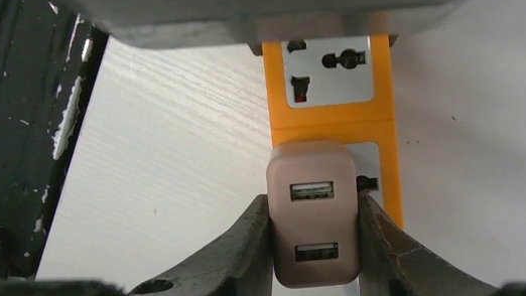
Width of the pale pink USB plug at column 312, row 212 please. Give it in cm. 2.5
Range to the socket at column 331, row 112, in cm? 16.4
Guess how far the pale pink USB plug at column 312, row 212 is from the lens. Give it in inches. 5.0
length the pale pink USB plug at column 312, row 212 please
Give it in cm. 4.3
